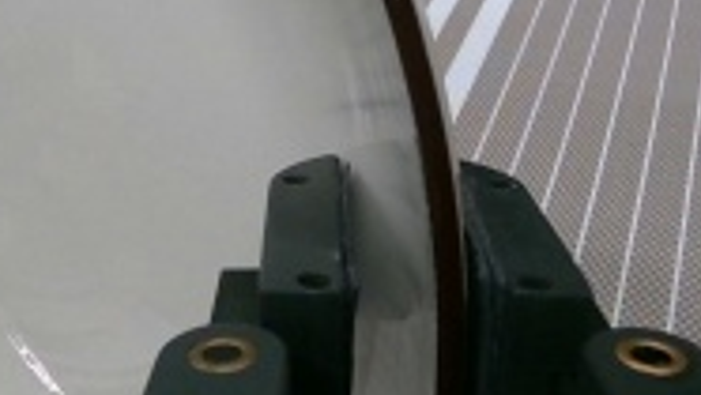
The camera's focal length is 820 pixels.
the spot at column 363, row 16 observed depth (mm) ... 99
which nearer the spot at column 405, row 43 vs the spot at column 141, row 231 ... spot at column 405, row 43
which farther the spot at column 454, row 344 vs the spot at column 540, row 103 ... spot at column 540, row 103
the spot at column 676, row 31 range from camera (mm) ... 307
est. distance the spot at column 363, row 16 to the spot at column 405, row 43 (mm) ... 21
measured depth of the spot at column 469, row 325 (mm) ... 83
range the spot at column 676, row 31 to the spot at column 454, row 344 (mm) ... 262
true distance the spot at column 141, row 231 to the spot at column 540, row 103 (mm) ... 173
